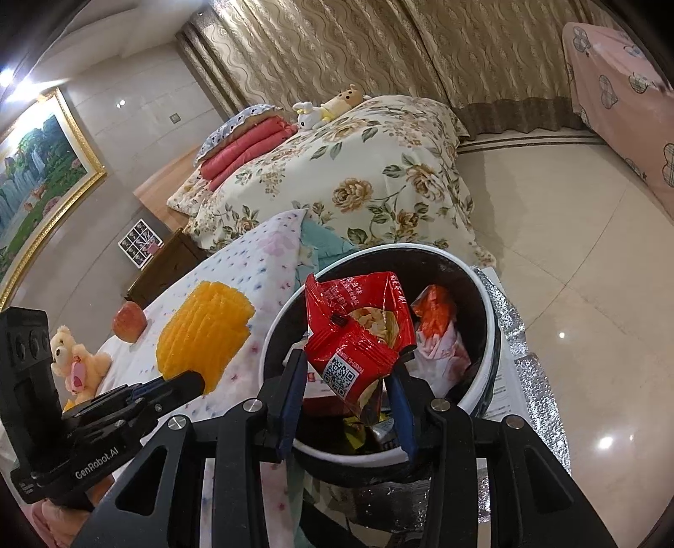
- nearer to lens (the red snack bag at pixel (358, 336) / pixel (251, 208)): the red snack bag at pixel (358, 336)
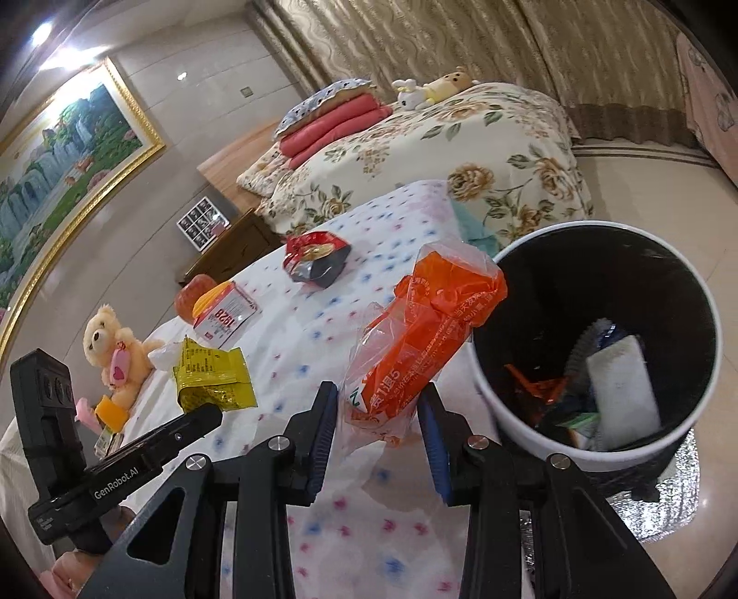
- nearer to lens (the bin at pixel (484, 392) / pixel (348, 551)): pixel (348, 551)
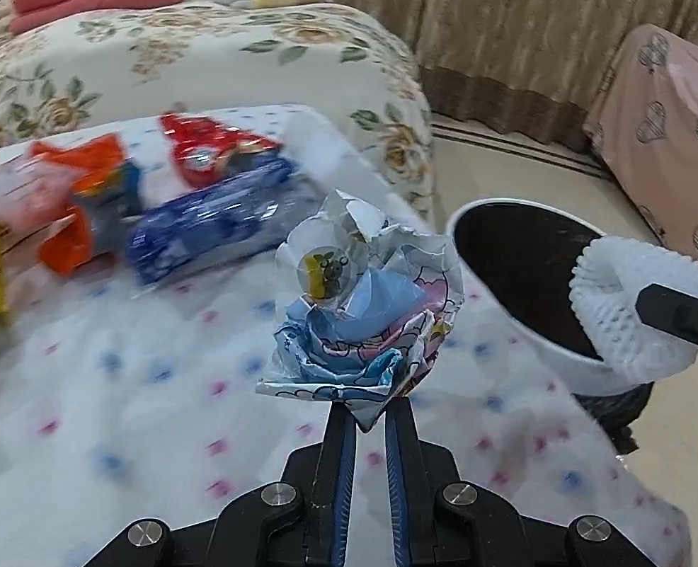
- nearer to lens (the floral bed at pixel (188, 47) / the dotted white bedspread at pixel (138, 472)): the dotted white bedspread
